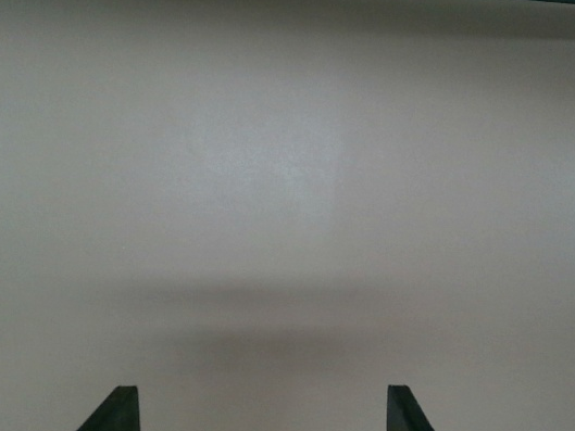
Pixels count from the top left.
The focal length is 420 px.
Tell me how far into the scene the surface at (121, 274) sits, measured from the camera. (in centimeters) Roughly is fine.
about 55 centimeters
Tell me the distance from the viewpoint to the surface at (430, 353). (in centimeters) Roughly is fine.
about 57 centimeters
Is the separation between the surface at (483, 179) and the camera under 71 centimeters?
yes
